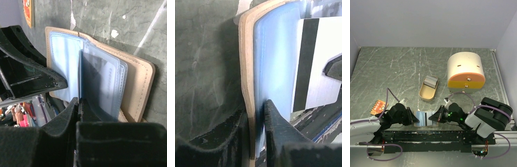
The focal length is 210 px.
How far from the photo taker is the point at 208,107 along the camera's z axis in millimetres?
127

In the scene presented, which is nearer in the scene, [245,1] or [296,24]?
[245,1]

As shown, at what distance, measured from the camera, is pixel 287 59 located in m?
0.15

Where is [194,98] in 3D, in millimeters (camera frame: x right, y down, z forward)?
(-35, 8, 117)

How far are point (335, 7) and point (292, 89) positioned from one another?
0.276 feet

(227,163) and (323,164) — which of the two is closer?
(323,164)

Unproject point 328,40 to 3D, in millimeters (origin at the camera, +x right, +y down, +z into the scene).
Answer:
(56, -34, 164)

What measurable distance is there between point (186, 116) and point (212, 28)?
5.0 cm

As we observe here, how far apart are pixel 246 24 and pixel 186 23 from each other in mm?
32

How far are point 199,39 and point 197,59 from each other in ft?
0.04

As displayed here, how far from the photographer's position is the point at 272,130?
8.9cm

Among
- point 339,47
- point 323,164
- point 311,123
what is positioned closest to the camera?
point 323,164

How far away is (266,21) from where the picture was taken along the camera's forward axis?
0.399ft

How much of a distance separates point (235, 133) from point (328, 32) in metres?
0.12

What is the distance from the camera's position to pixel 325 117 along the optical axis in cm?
28.8

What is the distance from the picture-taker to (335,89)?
0.19 meters

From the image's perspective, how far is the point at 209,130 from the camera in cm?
13.5

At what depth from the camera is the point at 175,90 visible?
107 mm

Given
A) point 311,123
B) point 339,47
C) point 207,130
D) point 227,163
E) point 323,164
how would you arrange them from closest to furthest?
point 323,164 → point 227,163 → point 207,130 → point 339,47 → point 311,123

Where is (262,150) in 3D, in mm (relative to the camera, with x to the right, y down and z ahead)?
(4, 61, 194)

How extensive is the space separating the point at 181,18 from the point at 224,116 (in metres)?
0.07

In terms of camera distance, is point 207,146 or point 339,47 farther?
point 339,47

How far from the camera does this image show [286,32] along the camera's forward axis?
14.2 cm
